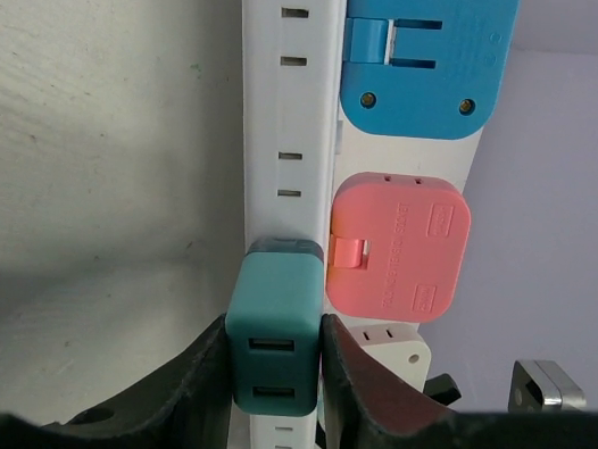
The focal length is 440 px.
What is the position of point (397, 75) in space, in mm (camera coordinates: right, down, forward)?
(34, -51, 154)

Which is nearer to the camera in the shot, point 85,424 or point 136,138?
point 85,424

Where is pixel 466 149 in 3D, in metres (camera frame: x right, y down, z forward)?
(0.228, -0.102, 0.604)

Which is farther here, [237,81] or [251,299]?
[237,81]

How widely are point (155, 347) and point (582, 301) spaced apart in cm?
65.2

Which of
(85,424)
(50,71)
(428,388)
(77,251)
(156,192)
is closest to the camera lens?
(85,424)

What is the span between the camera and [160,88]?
15.4 centimetres

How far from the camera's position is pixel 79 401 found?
15.6 cm

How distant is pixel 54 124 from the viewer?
0.414 ft

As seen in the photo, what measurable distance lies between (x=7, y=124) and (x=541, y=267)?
70.7 centimetres

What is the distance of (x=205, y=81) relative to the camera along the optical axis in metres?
0.17

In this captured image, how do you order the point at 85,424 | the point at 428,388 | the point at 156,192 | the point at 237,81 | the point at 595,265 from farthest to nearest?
the point at 595,265 → the point at 428,388 → the point at 237,81 → the point at 156,192 → the point at 85,424

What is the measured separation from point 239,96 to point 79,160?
77 mm

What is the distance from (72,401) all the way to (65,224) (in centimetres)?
6.6

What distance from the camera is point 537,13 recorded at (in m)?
0.63

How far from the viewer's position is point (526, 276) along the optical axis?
26.21 inches

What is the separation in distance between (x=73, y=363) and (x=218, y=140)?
10.0cm

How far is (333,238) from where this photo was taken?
7.03 inches

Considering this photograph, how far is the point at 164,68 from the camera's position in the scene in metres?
0.15

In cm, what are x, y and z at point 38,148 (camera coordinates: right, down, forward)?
(-7.3, -2.1, 12.4)

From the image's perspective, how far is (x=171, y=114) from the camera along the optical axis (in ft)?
0.53

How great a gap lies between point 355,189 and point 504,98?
0.66m

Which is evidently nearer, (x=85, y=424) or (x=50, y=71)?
(x=85, y=424)
